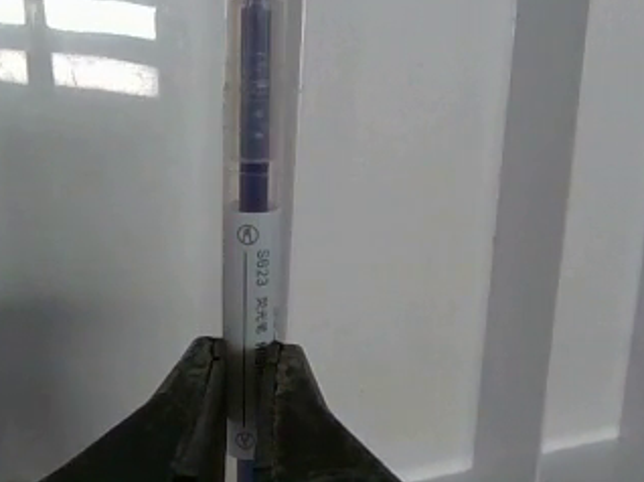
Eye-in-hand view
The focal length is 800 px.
**Question:** What is the distance between the camera and pixel (67, 148)?
1) 0.207 meters
2) 0.373 meters
3) 0.115 meters
4) 0.673 meters
**Answer:** 1

**Question:** What's the camera's distance to pixel (369, 304)?
1) 0.263 meters
2) 1.795 meters
3) 0.946 meters
4) 0.499 meters
**Answer:** 1

**Question:** Work out whether pixel (472, 286) or pixel (82, 27) is the more distant one.
1) pixel (472, 286)
2) pixel (82, 27)
**Answer:** 1

**Question:** Can you measure pixel (331, 150) to pixel (369, 304)?
1) 0.036 meters
2) 0.053 meters
**Answer:** 2

**Question:** Distance of pixel (167, 250) from the lens?
1) 0.029 meters
2) 0.113 meters
3) 0.225 meters
4) 0.057 meters
**Answer:** 3

**Question:** How far does the camera sit from pixel (134, 387)?
1) 0.227 meters
2) 0.134 meters
3) 0.046 meters
4) 0.079 meters
**Answer:** 1

**Question:** In this image, is pixel (331, 150) over 0.1 meters away from the camera?
1) Yes
2) No
**Answer:** 1

